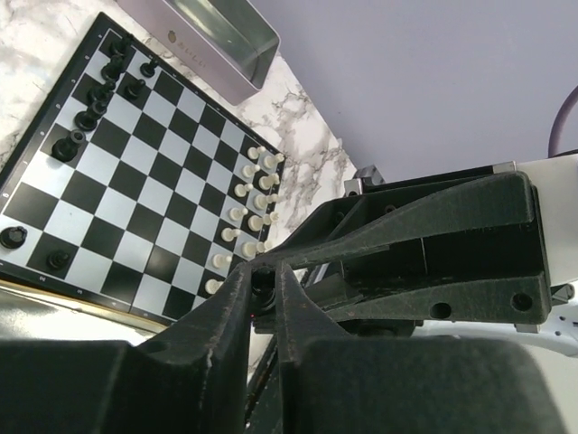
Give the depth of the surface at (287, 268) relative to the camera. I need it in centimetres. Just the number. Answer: 13.4
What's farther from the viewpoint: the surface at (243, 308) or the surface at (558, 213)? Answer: surface at (558, 213)
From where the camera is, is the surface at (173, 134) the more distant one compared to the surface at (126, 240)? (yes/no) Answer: Yes
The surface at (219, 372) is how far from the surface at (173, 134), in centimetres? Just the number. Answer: 40.8
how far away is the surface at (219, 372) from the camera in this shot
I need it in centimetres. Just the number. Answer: 6.2
